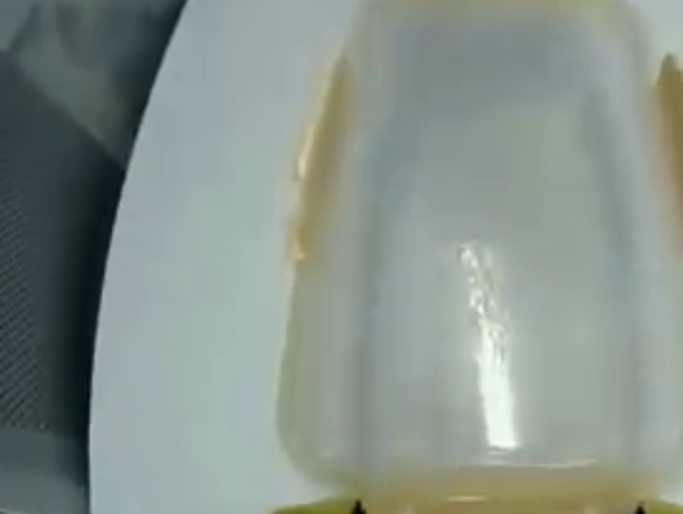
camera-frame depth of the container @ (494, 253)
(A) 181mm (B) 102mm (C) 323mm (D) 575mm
A
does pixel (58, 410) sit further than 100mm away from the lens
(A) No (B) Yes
B
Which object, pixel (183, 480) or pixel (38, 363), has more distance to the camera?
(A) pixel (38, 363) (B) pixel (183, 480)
A
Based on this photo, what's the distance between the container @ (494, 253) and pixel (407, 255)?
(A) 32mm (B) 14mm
A
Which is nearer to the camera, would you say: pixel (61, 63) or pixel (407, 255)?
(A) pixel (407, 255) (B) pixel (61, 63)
A
